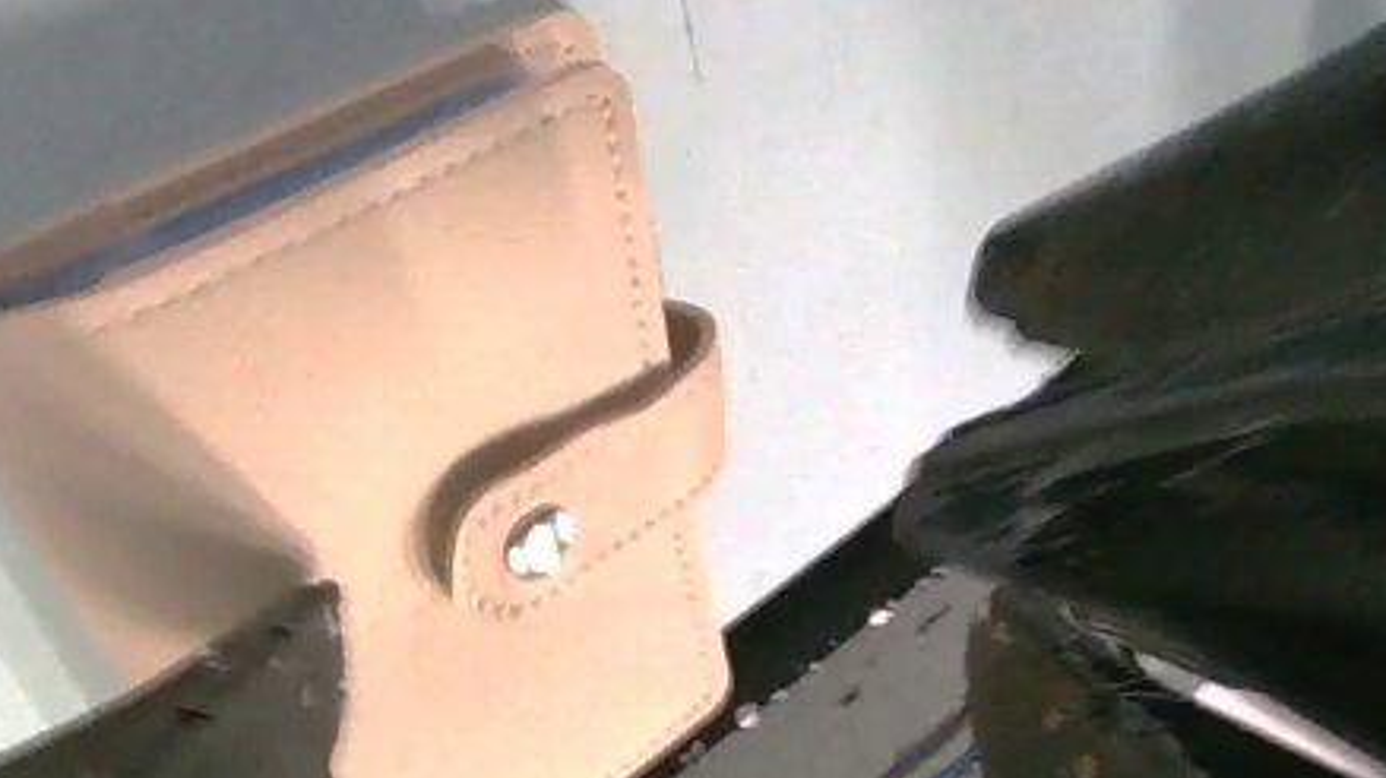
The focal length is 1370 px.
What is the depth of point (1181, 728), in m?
0.102
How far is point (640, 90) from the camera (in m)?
0.170
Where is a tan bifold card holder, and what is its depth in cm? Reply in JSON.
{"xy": [340, 368], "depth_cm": 14.6}
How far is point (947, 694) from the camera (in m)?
0.278
